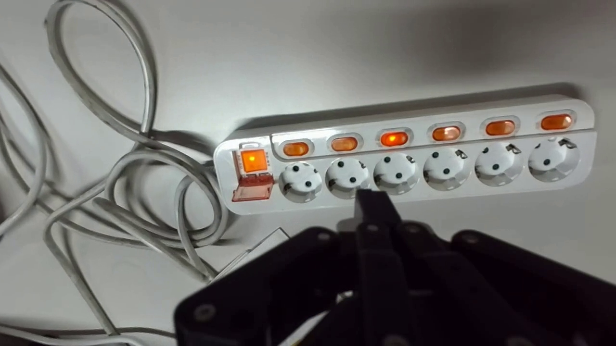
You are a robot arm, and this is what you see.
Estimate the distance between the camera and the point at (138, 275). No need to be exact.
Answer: 41 centimetres.
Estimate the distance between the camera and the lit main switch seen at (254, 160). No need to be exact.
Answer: 32 centimetres.
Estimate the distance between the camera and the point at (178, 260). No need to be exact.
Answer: 36 centimetres.
